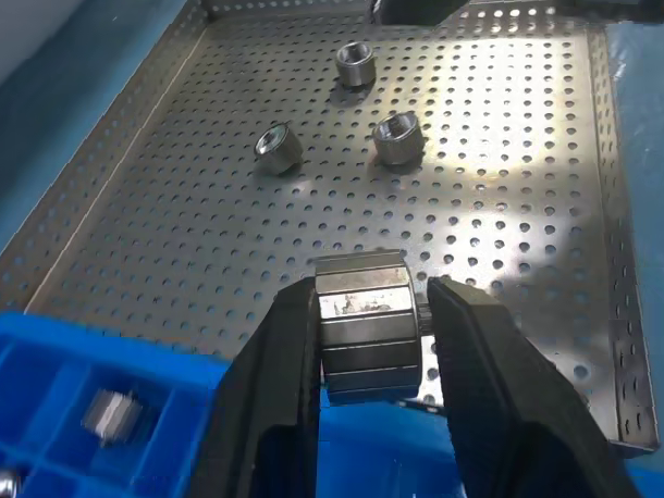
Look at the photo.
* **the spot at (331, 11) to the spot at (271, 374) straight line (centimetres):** 47.1
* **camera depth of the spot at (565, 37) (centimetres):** 35.4
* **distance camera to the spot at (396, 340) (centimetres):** 9.7
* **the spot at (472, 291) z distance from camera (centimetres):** 9.5
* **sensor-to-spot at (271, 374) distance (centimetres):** 7.1
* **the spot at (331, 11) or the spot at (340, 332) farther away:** spot at (331, 11)
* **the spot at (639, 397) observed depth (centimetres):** 18.8
